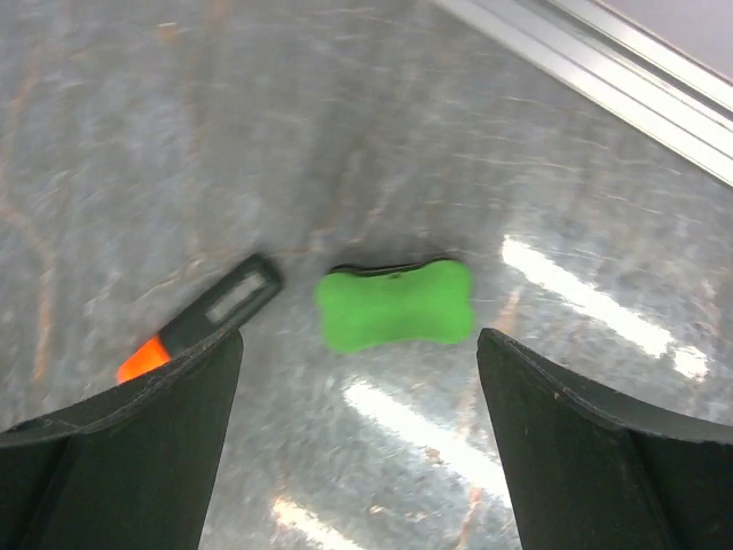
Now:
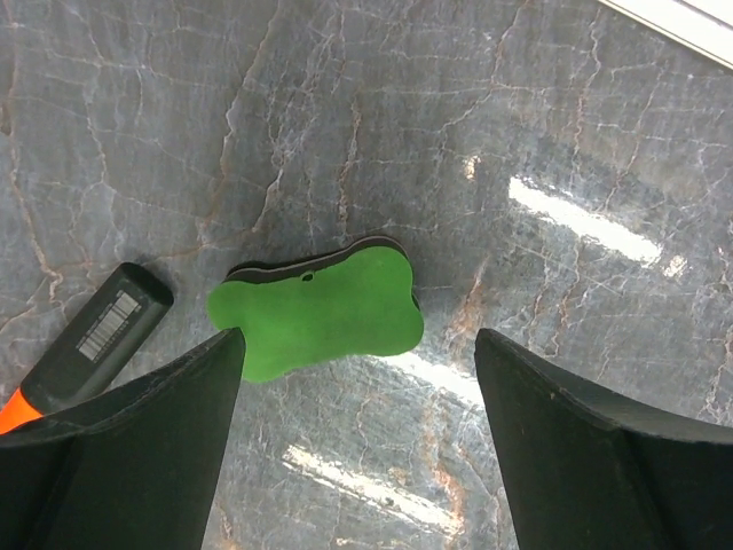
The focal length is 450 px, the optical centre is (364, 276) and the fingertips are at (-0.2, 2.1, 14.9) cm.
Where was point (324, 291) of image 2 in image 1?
[404, 288]
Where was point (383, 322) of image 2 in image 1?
[442, 317]
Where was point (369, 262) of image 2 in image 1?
[441, 271]
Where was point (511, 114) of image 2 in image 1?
[551, 182]
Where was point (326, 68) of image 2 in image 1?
[426, 136]
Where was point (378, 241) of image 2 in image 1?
[447, 258]
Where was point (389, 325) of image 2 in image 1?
[447, 321]
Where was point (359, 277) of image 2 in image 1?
[431, 281]
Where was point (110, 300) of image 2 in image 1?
[240, 279]
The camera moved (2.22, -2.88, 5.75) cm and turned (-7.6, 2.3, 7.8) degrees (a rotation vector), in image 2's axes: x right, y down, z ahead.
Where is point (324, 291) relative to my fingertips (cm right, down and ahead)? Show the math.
Match in image 1: (404, 288)
Lens distortion: small
With the camera's turn undone = (404, 288) rotated by (7.6, -2.3, -7.8) degrees = (383, 224)
Parallax in y = 224 − 291 = -67 px
Pixels from centre = 224 − 276 = -52 px
Depth = (focal length × move down − pixels from centre × move ahead) ÷ parallax = (450 × (-2.88) − (-52) × 5.75) ÷ (-67) = (-1296 − (-299)) ÷ (-67) = -997 ÷ (-67) = 14.9 cm
Right of the camera = (x − centre x) × depth ÷ focal length = (324 − 364) × 14.9 ÷ 450 = -1.3 cm
Down from the camera = (y − centre y) × depth ÷ focal length = (291 − 276) × 14.9 ÷ 450 = 0.5 cm
From the fingertips = (right, down, depth) − fingertips = (-1.3, 0.5, 14.9) − (-0.2, 2.1, 14.9) = (-1.1, -1.6, 0.0) cm
Between the fingers? maybe
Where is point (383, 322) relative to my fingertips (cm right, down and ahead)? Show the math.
Match in image 1: (442, 317)
Lens distortion: small
With the camera's turn undone = (442, 317) rotated by (7.6, -2.3, -7.8) degrees = (424, 248)
Parallax in y = 248 − 322 = -74 px
Pixels from centre = 248 − 276 = -28 px
Depth = (focal length × move down − pixels from centre × move ahead) ÷ parallax = (450 × (-2.88) − (-28) × 5.75) ÷ (-74) = (-1296 − (-161)) ÷ (-74) = -1135 ÷ (-74) = 15.3 cm
Right of the camera = (x − centre x) × depth ÷ focal length = (383 − 364) × 15.3 ÷ 450 = 0.6 cm
Down from the camera = (y − centre y) × depth ÷ focal length = (322 − 276) × 15.3 ÷ 450 = 1.6 cm
From the fingertips = (right, down, depth) − fingertips = (0.6, 1.6, 15.3) − (-0.2, 2.1, 14.9) = (0.8, -0.5, 0.4) cm
Between the fingers? maybe
